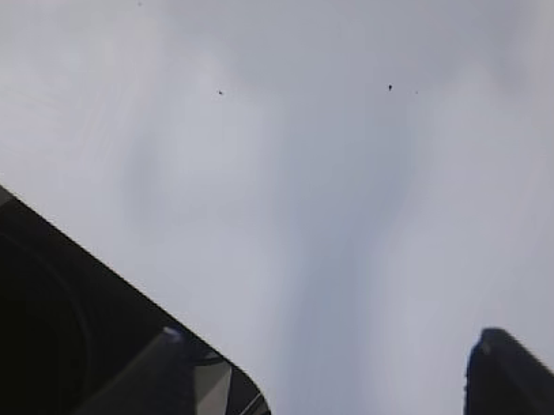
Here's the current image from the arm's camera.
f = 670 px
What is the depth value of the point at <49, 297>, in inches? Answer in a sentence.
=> In this image, the depth of the point at <49, 297> is roughly 19.4 inches.
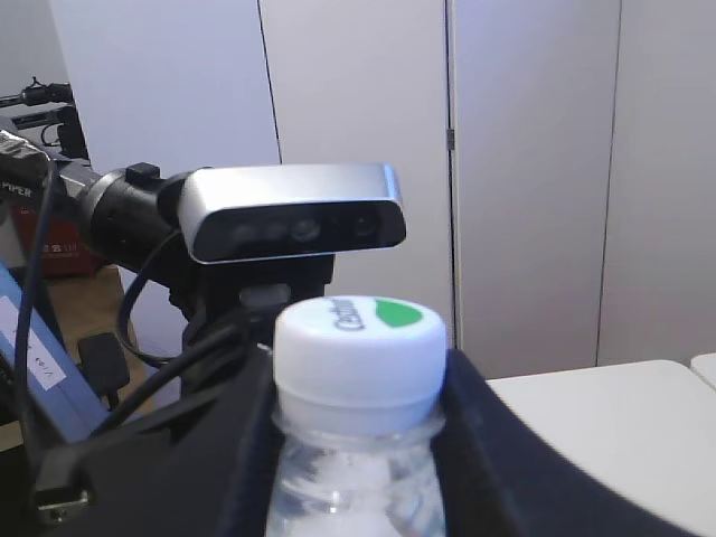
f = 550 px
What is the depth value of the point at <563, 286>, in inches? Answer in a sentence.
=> In this image, the depth of the point at <563, 286> is roughly 56.7 inches.
